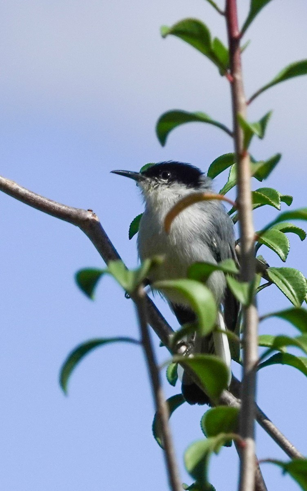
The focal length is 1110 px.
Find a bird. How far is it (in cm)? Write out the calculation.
Position in the image: (186, 251)
Edge pixels: (166, 162), (209, 402)
Size in the image = √((209 − 166)² + (402 − 162)²) = 244 px
Real size ≈ 9.2 cm
Distance = focal length × real size / size in the image = 1110 × 9.2 / 244 = 41.9 cm
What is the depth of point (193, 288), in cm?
20.5
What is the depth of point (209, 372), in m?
0.21
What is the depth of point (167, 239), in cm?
41.4
